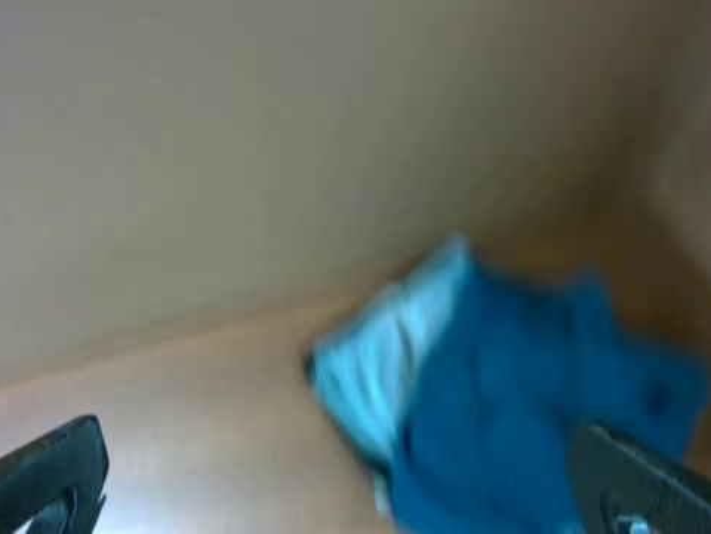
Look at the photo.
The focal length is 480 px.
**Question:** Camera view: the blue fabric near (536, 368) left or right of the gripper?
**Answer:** The answer is right.

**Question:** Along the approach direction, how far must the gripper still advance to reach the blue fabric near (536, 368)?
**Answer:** 23.9cm.

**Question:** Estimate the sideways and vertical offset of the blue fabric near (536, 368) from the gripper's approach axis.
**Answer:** The gripper should go 14.8cm right and 15.9cm down.

